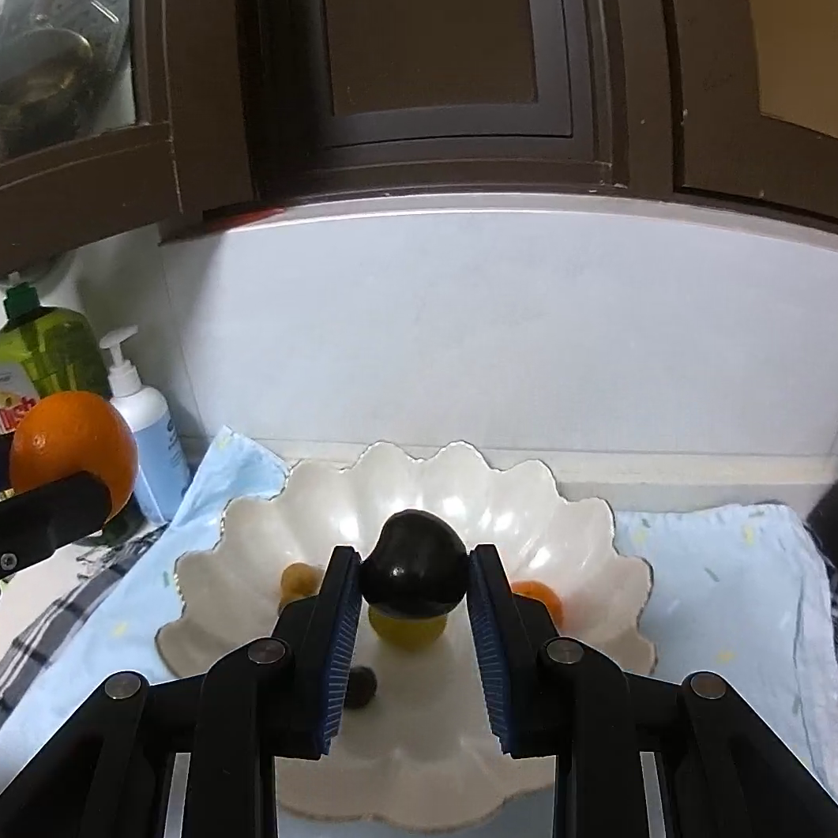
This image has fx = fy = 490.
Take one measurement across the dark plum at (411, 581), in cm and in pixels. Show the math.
True size ≈ 2.8 cm
Edge pixels: (392, 616), (445, 521)
Size in pixels = sqrt((445 - 392)^2 + (616 - 521)^2) = 109 px
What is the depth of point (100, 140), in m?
0.232
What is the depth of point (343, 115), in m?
0.407
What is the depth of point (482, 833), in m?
0.183
